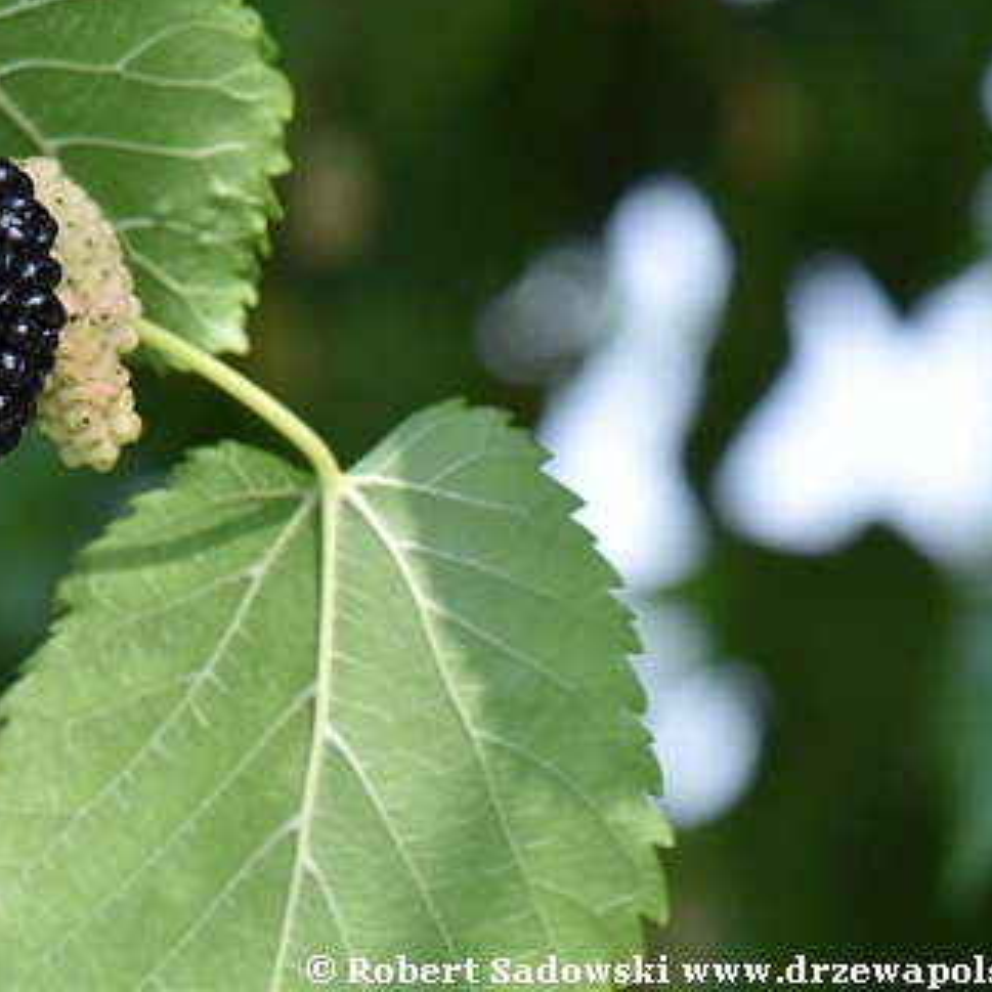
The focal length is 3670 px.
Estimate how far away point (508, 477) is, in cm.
28.1
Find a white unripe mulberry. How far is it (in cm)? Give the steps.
Position in the image: (90, 330)
Edge pixels: (50, 158), (99, 468)
Apparent size = sqrt((99 - 50)**2 + (468 - 158)**2) = 314 px
Actual size ~ 2.3 cm
Depth = focal length * actual size / apparent size = 3670 * 2.3 / 314 = 26.9 cm
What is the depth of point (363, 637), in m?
0.278
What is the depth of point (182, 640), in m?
0.277
